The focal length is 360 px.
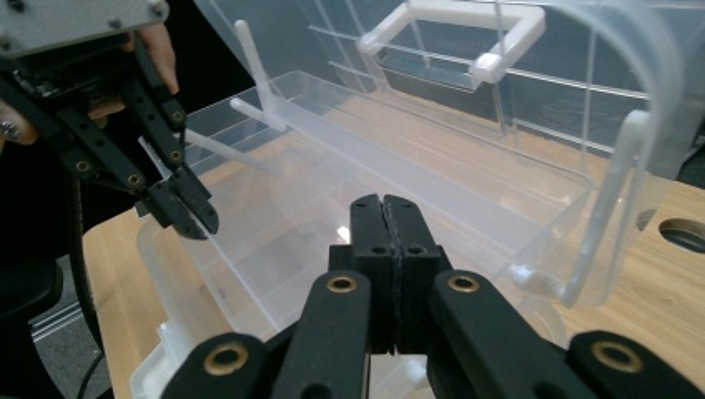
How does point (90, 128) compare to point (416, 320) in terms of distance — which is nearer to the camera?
point (416, 320)

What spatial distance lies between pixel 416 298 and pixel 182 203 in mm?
160

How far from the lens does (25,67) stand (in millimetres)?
158

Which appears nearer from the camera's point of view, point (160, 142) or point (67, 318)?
point (160, 142)

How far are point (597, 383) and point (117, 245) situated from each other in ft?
1.807

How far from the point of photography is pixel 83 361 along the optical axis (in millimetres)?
1062

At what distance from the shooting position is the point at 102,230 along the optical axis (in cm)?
50.7

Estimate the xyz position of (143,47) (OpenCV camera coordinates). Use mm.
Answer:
(-109, -80, 189)

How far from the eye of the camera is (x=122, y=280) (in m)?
0.425

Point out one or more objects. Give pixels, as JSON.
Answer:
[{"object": "box", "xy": [534, 177]}]

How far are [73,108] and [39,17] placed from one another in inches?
1.66

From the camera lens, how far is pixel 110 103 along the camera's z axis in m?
0.195

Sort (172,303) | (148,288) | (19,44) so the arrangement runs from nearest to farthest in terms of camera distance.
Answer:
(19,44) < (172,303) < (148,288)

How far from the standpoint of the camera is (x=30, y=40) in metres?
0.149

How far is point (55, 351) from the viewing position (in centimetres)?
110.4

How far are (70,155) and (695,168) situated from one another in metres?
1.850

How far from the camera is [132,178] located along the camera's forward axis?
7.30 inches

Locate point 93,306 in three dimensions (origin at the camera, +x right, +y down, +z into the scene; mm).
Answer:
(-289, 120, 402)
